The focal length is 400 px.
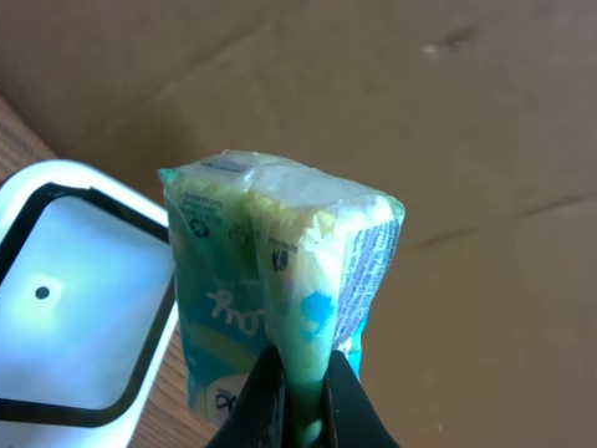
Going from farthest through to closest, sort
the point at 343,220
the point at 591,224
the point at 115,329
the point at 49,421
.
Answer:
the point at 591,224
the point at 115,329
the point at 49,421
the point at 343,220

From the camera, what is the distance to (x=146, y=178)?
251 millimetres

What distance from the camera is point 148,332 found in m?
0.175

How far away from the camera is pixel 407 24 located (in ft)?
0.540

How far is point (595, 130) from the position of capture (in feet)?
0.545

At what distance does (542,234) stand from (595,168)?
4.1cm

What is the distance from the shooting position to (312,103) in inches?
7.78

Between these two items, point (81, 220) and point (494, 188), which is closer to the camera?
point (81, 220)

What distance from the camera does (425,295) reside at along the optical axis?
249 mm

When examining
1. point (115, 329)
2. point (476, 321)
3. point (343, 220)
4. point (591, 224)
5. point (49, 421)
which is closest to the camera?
point (343, 220)

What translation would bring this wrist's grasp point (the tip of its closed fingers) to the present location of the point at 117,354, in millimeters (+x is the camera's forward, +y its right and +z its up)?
(71, -77, -18)

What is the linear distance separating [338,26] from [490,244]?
0.136m

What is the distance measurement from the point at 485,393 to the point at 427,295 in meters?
0.108

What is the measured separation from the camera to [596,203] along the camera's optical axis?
0.606ft

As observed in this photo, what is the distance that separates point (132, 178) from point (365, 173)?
0.144 meters

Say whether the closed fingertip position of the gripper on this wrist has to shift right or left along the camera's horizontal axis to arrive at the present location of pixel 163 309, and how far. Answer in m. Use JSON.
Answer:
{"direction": "left", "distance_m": 0.063}

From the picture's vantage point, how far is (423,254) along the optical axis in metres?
0.231

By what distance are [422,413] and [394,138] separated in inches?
9.71

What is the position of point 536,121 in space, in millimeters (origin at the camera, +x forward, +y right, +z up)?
(171, 105, 45)

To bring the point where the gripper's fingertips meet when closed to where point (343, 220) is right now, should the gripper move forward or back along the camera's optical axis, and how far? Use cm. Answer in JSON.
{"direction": "back", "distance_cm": 1.8}

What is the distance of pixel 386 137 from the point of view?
0.196 metres

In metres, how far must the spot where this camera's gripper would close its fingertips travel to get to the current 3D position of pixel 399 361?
0.224

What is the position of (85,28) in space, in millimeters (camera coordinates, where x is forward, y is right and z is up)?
(208, -108, 100)

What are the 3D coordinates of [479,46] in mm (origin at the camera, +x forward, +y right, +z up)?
(161, 74, 73)

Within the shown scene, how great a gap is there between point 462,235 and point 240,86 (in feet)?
0.462

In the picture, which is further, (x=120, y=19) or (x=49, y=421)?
(x=120, y=19)

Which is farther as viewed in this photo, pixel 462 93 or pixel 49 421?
pixel 462 93
